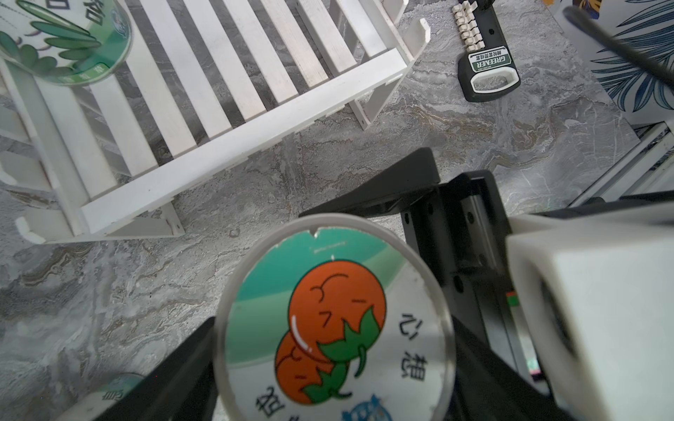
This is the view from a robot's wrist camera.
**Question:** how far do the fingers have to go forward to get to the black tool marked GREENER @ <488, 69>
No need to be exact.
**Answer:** Roughly 14 inches.

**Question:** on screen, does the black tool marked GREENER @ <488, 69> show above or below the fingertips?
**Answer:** The black tool marked GREENER @ <488, 69> appears above the fingertips in the camera image.

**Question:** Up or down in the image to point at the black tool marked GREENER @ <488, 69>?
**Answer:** Up, in the image.

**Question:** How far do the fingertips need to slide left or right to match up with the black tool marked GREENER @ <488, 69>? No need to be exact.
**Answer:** My estimate is 10 inches right.

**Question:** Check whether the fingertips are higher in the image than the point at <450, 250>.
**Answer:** No.

